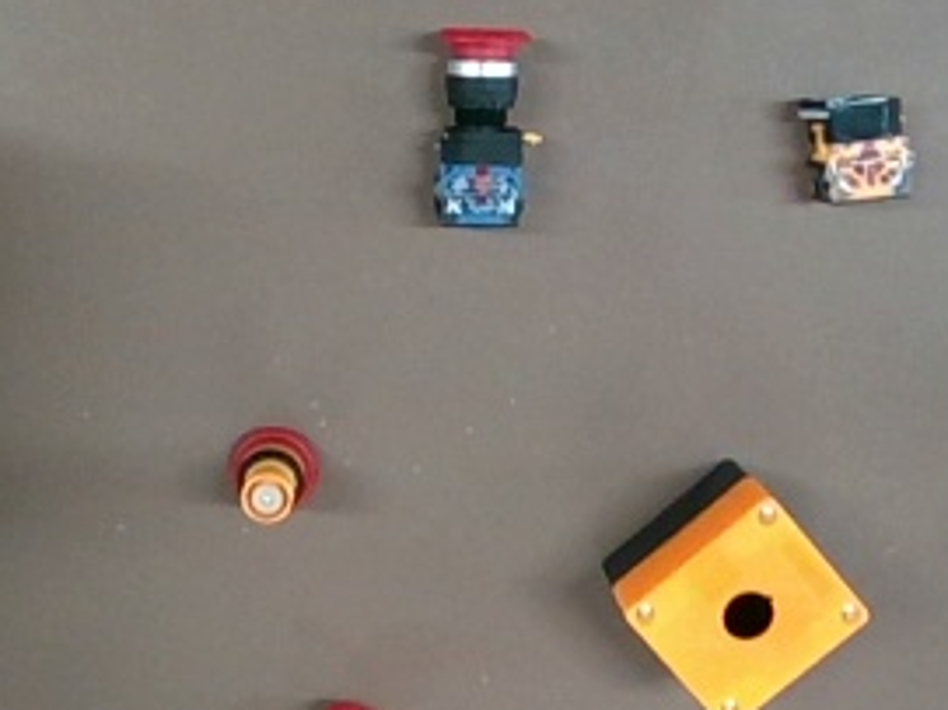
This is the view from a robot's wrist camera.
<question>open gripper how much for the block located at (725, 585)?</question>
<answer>7.9 cm</answer>
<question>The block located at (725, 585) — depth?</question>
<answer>55.5 cm</answer>
